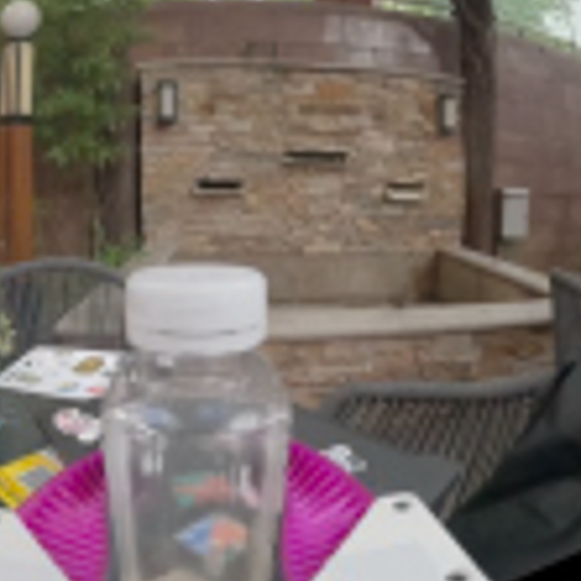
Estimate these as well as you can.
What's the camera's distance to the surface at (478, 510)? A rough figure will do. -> 41 cm
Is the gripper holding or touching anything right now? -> Nothing that I can see.
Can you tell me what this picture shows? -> A clear plastic bottle with a white cap stands in front of a bright pink plate on a dark outdoor table, with woven chairs and a stone wall feature with a basin behind it.
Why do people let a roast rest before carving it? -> Resting helps the meat keep more of its juices when it's cut.
